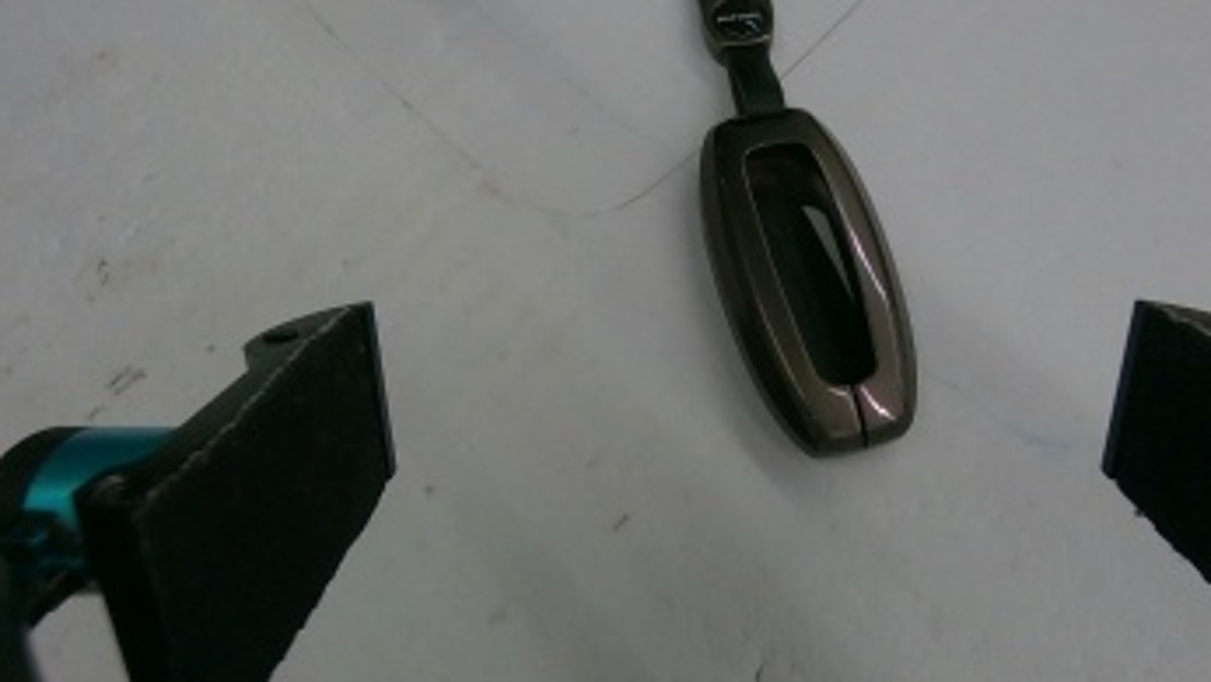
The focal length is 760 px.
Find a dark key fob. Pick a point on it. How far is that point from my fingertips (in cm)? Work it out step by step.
Where the fingertips would meet: pixel (724, 344), depth: about 11.2 cm
Dark key fob: pixel (796, 243), depth: about 17.6 cm
Ahead = object depth - fingertip depth = 17.6 - 11.2 = 6.4 cm
Right of the fingertips: about 2.2 cm
Down from the fingertips: about -2.0 cm
Total distance = sqrt(ahead^2 + right^2 + down^2) = sqrt(6.4^2 + 2.2^2 + (-2.0)^2) = 7.1 cm
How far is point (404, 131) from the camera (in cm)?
21.2
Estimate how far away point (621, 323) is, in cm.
18.7
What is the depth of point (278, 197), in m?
0.204
